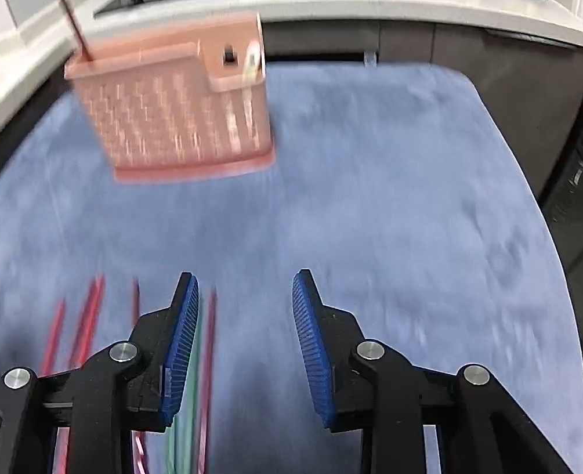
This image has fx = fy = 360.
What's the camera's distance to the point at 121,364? 7.2 cm.
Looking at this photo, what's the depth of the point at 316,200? 34.1 cm.
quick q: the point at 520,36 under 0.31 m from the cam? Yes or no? No.
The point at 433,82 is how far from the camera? 46.0 cm.
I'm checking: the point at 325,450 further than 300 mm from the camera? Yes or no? No.
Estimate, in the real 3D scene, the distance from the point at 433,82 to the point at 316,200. 28.8 cm.
